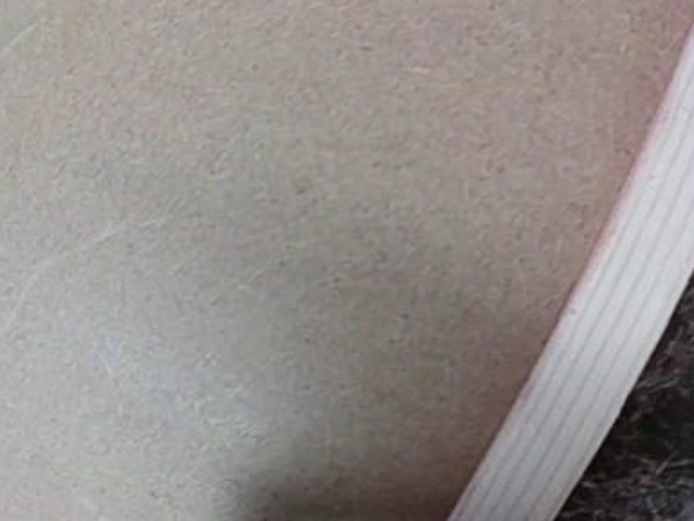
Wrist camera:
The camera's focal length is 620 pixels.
Operator: Along the viewing direction, how far away is the point at <303, 231>? (Unit: mm)
Robot: Maybe 110 millimetres.
Operator: More than 300 millimetres between the camera and the point at <45, 478>?
Robot: No.
Operator: What's the camera's distance to the point at <361, 514>? (Unit: mm)
Robot: Close to 107 millimetres.
Operator: distance from camera to the point at <478, 157>? (Unit: mm)
Robot: Around 102 millimetres.
Operator: Would you say the point at <449, 348> sits under 55 millimetres away from the camera?
Robot: No.
Operator: Would you say the point at <152, 339> is behind the point at <644, 110>, depth-wise, from the camera's view?
Robot: Yes.
Operator: Could you tell me how far apart the point at <478, 157> and the point at <303, 231> really are? (Unit: mm)
Robot: Best guess: 33 millimetres.
